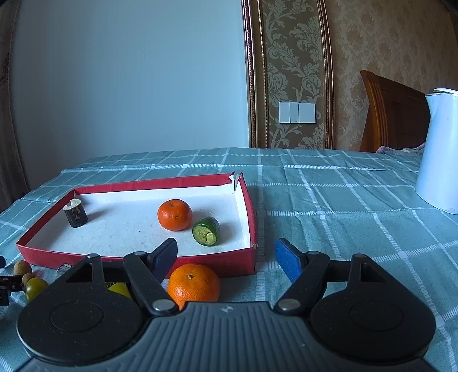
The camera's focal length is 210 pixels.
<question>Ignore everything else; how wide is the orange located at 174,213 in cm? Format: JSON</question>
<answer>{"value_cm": 4.5}</answer>
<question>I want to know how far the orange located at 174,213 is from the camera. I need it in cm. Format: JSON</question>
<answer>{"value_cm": 25.9}</answer>
